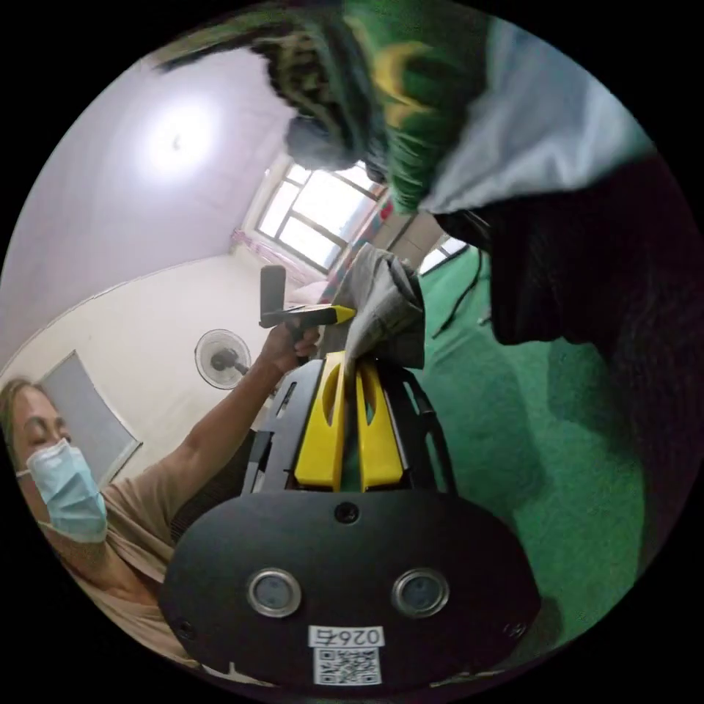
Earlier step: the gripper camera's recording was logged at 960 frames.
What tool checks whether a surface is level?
A spirit level
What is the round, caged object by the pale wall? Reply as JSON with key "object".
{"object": "fan"}
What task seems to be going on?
Someone seems to be handling cloth items with hand-held grippers.
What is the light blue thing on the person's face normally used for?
It covers the nose and mouth to help block germs and dust.
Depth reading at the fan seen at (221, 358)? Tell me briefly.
Somewhere near 1.46 m.
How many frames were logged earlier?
960 frames
